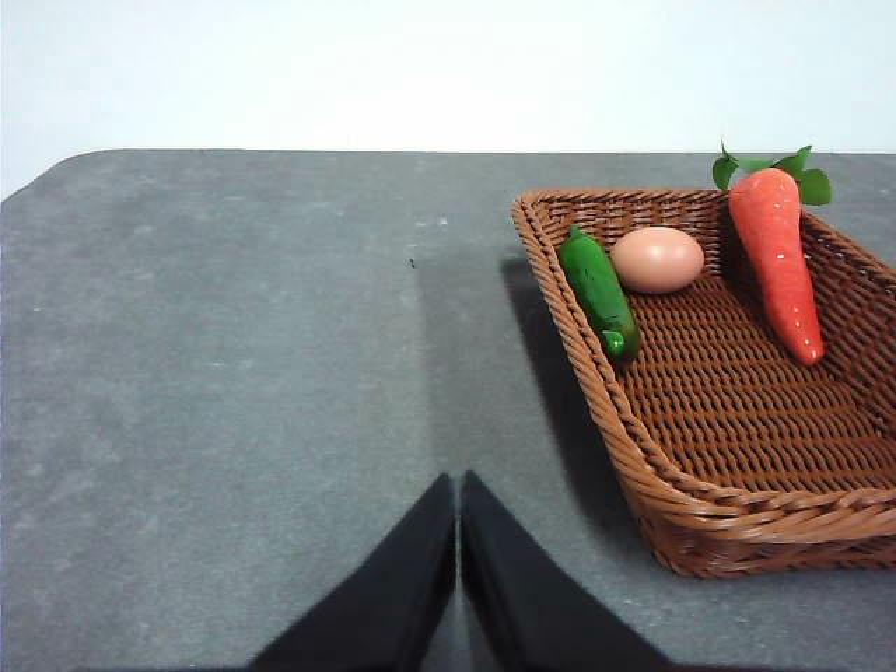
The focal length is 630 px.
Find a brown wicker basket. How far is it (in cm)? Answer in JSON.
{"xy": [753, 458], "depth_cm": 31.1}
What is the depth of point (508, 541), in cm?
9.2
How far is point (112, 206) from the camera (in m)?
0.58
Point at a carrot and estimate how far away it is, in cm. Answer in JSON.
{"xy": [763, 202], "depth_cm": 41.9}
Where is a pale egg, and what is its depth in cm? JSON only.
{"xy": [658, 259], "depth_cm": 42.9}
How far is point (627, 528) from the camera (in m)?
0.28
